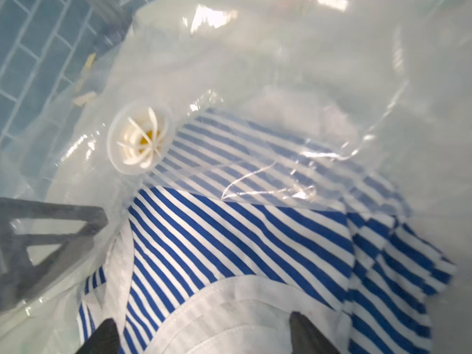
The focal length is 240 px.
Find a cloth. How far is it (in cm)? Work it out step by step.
Pixel: (316, 233)
Edges: (130, 241), (430, 324)
Size in the image = sqrt((430 - 130)^2 + (324 - 241)^2) = 311 px
Physical size: about 21.2 cm
Depth = focal length * physical size / size in the image = 240 * 21.2 / 311 = 16.4 cm
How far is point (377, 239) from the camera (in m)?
0.134
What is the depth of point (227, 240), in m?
0.181
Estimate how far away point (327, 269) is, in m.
0.139
